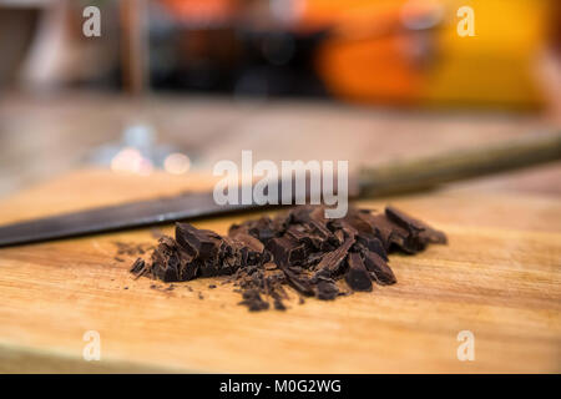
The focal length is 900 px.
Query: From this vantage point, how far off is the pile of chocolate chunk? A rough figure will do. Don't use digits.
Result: Thirty-eight centimetres.
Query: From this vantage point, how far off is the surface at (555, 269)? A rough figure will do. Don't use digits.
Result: Thirty-nine centimetres.
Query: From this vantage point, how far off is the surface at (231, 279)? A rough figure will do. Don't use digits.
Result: Thirty-eight centimetres.
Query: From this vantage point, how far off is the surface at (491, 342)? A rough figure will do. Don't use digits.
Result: Thirty-three centimetres.
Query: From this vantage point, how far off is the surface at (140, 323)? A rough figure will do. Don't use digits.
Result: Thirty-four centimetres.
